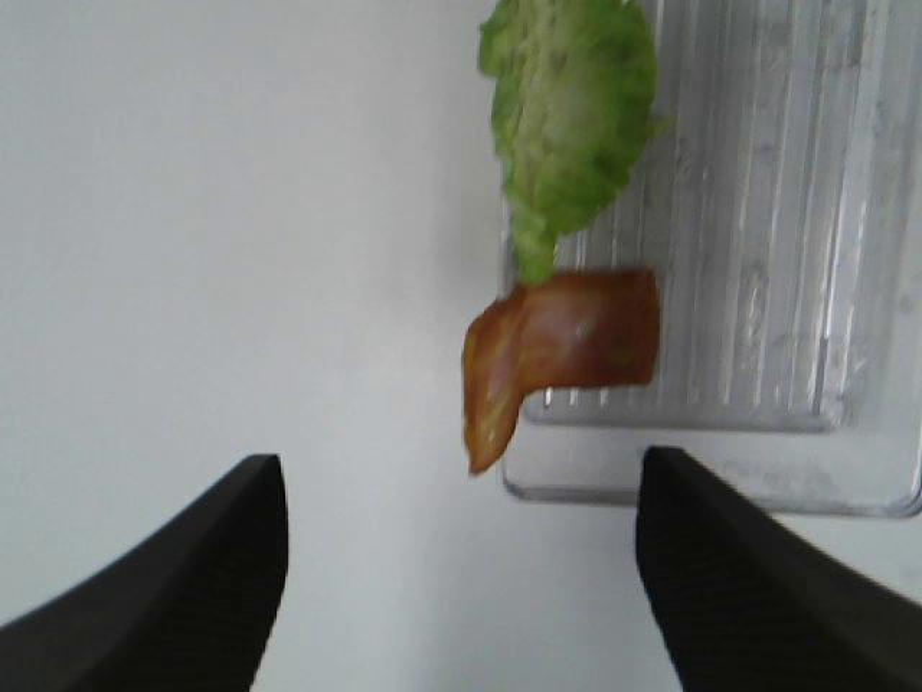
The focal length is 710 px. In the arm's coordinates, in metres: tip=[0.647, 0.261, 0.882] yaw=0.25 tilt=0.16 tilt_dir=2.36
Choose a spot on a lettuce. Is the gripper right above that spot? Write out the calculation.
Lettuce: at (569, 117)
Spot straight below the gripper: (474, 376)
Gap right in the image ≈ 0.027 m
Gap up in the image ≈ 0.069 m
Image right, in the arm's axes = (cos(yaw), sin(yaw)) = (cos(0.25), sin(0.25)) = (0.969, 0.247)
Image up, in the arm's axes = (-sin(yaw), cos(yaw)) = (-0.247, 0.969)
Move = gap right · image right + gap up · image up = 0.027 · (0.969, 0.247) + 0.069 · (-0.247, 0.969) = (0.009, 0.074) m
Goal = tip + move = (0.647, 0.261) + (0.009, 0.074) = (0.656, 0.335) m
Length of the move = √(0.009² + 0.074²) = 0.075 m
Lined up (within 0.02 m)? 0.075 ≥ 0.02, so no
